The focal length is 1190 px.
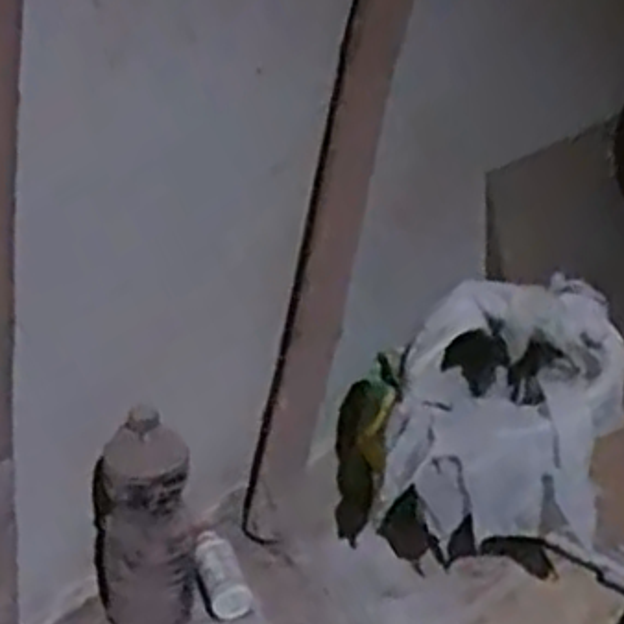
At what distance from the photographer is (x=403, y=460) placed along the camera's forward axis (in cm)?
139.5

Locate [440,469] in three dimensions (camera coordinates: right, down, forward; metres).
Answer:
(0.151, 0.185, 1.389)

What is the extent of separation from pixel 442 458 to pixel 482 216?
479mm

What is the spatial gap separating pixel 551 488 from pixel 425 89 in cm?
50.4

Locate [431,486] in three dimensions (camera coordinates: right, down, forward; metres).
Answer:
(0.141, 0.206, 1.399)

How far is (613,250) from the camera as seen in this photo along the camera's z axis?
1.917m

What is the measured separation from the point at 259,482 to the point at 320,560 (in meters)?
0.134

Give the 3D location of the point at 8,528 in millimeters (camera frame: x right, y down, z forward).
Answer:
(-314, 224, 1223)

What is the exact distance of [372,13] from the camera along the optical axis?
53.76 inches

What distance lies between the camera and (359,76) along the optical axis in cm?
140.6

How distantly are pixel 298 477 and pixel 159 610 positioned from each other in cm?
27.8

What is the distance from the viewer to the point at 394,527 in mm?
1468

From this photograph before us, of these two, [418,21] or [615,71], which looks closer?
[418,21]

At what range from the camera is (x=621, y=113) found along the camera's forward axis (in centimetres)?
181.2

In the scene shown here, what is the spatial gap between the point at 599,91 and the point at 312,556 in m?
0.785

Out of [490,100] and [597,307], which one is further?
[490,100]

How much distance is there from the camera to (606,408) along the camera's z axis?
4.554ft

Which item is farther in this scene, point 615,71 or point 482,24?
point 615,71

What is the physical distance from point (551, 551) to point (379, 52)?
0.656 meters

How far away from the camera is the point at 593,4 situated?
64.12 inches

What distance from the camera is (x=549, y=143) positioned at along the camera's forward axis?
5.692ft
